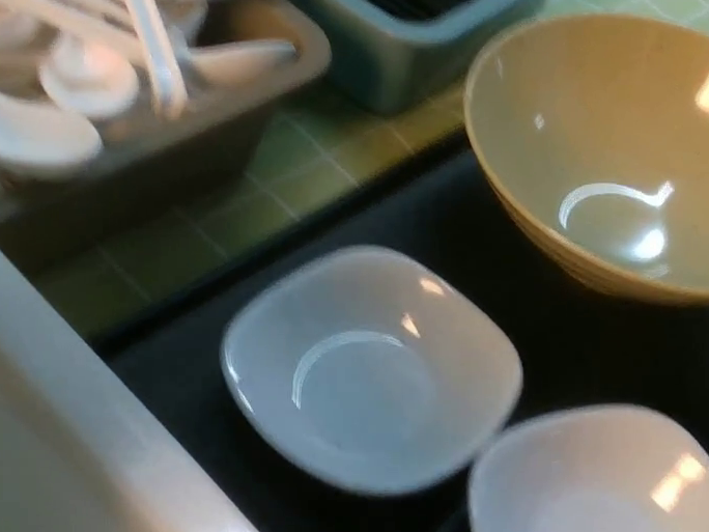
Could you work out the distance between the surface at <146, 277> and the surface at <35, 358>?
Around 21.1 cm
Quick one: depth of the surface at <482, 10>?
Around 54.3 cm
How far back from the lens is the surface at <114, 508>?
Around 26.7 cm
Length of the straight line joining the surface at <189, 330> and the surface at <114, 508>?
Around 20.2 cm
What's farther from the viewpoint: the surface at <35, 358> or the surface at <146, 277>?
The surface at <146, 277>
